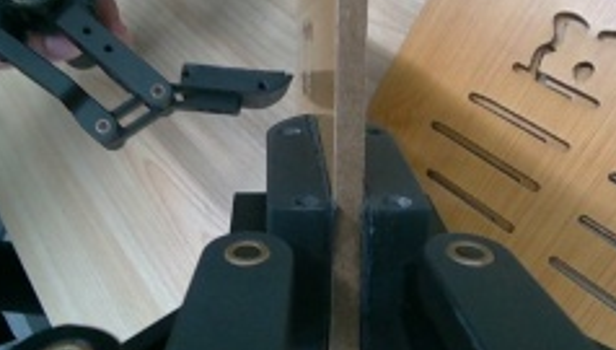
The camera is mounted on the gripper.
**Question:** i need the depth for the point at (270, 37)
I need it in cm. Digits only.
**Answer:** 25.4

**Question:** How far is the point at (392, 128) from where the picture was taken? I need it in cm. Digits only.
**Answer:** 20.8

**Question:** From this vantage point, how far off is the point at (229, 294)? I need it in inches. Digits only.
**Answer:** 2.6

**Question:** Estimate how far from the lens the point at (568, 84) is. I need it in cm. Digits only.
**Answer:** 17.4

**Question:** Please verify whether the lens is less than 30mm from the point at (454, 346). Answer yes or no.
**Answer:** no

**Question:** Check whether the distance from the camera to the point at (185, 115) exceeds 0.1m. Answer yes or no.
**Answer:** yes

